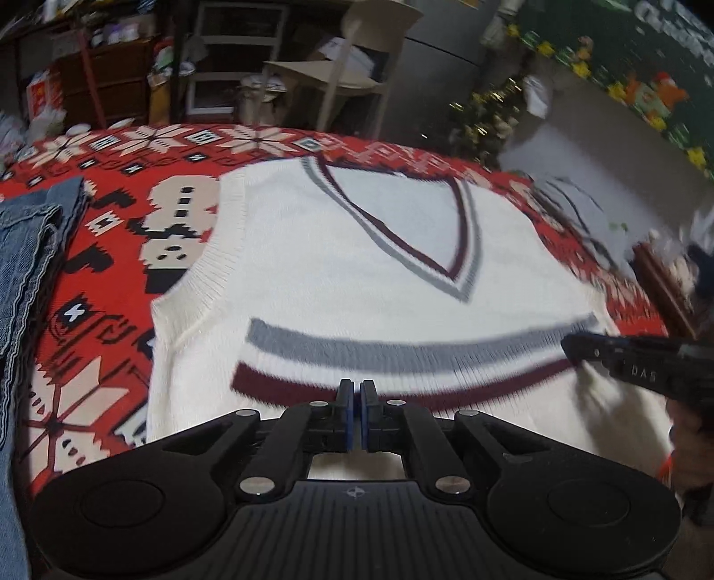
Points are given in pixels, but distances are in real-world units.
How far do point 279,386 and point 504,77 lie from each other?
5.601ft

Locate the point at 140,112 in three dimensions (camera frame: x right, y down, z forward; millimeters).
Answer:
(-992, -913, 1076)

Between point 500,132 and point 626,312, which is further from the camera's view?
point 500,132

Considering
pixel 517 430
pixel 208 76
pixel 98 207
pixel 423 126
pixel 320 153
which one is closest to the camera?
pixel 517 430

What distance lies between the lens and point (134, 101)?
1.015m

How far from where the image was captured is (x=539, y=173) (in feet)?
4.109

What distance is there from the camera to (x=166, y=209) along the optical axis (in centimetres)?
22.7

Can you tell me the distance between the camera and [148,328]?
0.165 meters

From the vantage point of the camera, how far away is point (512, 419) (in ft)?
0.613

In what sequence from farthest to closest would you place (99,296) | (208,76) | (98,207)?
1. (208,76)
2. (98,207)
3. (99,296)

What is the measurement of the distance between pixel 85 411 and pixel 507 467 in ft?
0.605

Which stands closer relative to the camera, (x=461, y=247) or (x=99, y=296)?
(x=99, y=296)

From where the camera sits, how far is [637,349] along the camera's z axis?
16.8cm

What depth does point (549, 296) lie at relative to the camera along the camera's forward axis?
0.947 feet

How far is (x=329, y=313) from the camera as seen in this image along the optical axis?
0.651ft

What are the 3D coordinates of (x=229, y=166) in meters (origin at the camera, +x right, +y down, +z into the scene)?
(-0.125, -0.142, 0.287)

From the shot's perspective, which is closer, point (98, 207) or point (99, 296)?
point (99, 296)

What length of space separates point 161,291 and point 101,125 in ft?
5.134

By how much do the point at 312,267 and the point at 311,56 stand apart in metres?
1.546

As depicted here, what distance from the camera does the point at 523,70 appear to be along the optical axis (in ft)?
3.486

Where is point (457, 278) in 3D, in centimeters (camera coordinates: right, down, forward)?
(8.1, -2.7, 26.1)

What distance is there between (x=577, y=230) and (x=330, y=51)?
4.325ft

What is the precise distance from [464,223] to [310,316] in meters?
0.211
